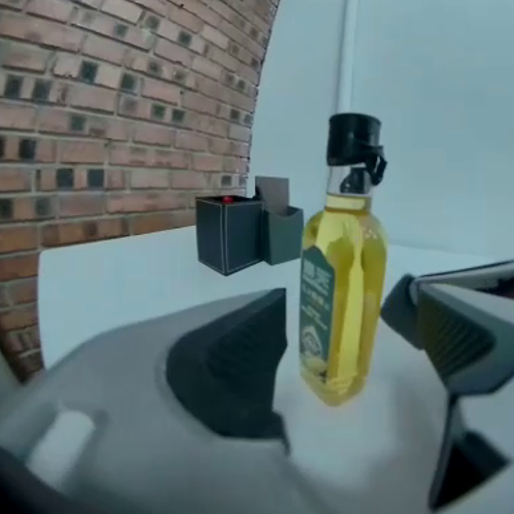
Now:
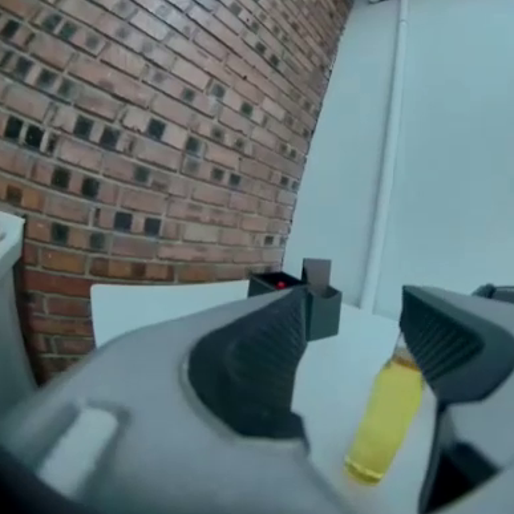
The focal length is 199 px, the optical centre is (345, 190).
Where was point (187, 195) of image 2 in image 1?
[129, 138]
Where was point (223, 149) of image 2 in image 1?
[162, 83]
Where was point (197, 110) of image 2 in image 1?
[130, 45]
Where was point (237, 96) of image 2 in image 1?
[173, 26]
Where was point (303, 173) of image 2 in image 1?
[255, 105]
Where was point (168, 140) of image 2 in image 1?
[101, 80]
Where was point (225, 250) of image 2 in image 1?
[179, 194]
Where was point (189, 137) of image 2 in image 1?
[123, 74]
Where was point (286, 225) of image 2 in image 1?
[243, 163]
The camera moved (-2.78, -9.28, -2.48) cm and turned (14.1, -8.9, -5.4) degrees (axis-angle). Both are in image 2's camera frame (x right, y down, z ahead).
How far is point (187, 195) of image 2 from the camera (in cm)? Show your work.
Match in image 1: (129, 138)
Lens distortion: too large to triangulate
Depth by eye ≈ 46.3 cm
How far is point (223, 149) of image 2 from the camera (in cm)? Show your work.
Match in image 1: (162, 83)
Lens distortion: too large to triangulate
Depth by eye ≈ 54.3 cm
